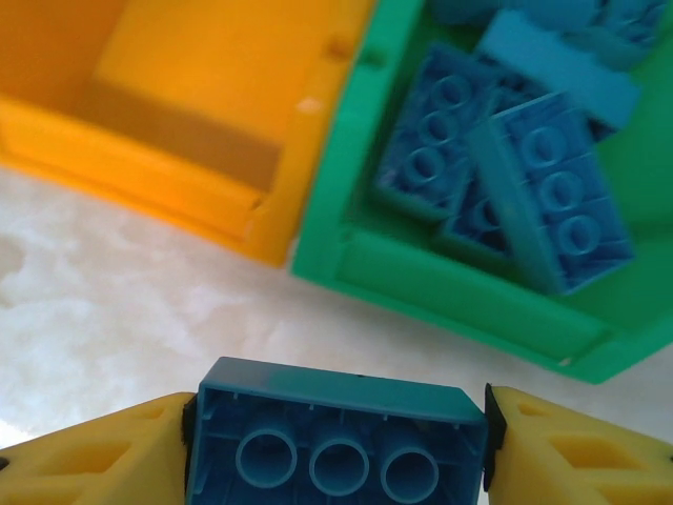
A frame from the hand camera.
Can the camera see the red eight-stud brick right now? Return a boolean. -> False
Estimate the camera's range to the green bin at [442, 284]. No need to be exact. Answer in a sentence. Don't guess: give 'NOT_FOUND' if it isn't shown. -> I'd estimate 0.14 meters.
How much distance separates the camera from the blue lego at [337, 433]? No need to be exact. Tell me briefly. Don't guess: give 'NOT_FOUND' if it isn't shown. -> Roughly 0.08 meters.
